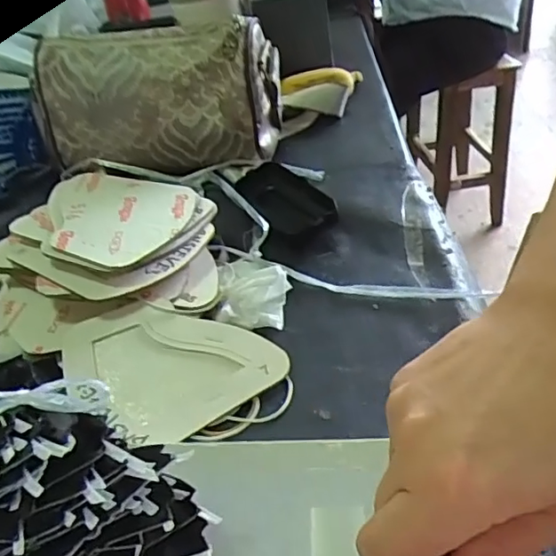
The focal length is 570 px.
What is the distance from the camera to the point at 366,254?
18.40 inches

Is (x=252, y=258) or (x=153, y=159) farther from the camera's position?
(x=153, y=159)

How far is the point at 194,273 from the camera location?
44.7 cm

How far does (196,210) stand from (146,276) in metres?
0.083

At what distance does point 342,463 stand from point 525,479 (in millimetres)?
124

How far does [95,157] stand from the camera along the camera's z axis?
586 mm

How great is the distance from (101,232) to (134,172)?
0.170m

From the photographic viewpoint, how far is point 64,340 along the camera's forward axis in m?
0.400

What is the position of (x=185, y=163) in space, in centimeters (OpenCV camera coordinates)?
(-9.5, -11.6, 58.2)

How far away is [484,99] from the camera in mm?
2399

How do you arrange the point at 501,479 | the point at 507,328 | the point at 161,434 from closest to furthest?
1. the point at 501,479
2. the point at 507,328
3. the point at 161,434

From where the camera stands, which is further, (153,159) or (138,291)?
(153,159)

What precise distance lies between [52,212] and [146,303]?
0.128 meters

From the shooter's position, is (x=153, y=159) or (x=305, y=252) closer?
(x=305, y=252)

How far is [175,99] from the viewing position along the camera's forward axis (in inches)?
21.47

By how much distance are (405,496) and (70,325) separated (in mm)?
293

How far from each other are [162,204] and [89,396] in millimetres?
171

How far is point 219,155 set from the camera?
0.573 m

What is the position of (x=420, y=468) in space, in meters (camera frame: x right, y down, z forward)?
(0.047, 0.063, 0.189)

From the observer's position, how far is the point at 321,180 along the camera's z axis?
55.3 centimetres

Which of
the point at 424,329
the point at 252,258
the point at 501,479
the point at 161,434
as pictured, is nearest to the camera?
the point at 501,479

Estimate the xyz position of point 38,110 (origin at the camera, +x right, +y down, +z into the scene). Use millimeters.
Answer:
(-246, -172, 585)

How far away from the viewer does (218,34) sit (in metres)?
0.536
